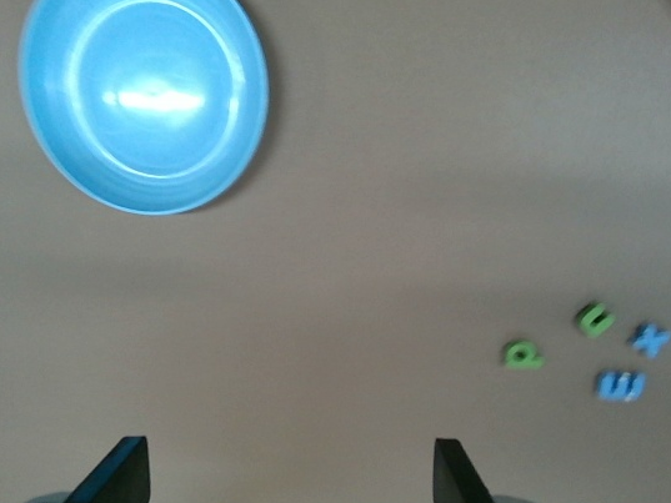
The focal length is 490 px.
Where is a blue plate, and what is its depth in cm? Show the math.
Position in the image: (144, 71)
Edge pixels: (21, 96), (268, 96)
Size in pixels = 268 − 21 = 247 px
Physical size ≈ 19.9 cm
Distance from the camera = focal length × physical size / size in pixels = 490 × 19.9 / 247 = 39.5 cm
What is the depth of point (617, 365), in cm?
44.5
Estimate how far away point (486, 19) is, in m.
0.373
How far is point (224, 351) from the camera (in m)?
0.466
